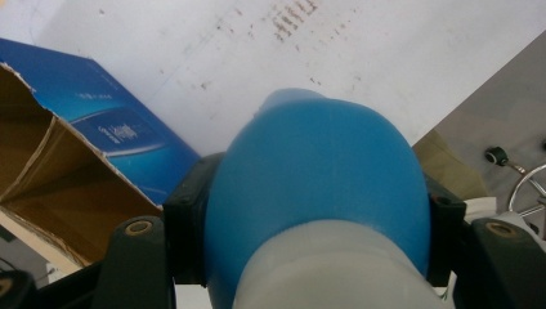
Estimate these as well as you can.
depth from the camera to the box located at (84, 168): 344 mm
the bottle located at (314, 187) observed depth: 70 mm
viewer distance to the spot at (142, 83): 373 mm
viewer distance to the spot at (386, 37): 355 mm
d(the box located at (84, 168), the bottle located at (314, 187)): 367 mm
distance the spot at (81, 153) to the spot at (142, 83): 121 mm
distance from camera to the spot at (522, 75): 1001 mm
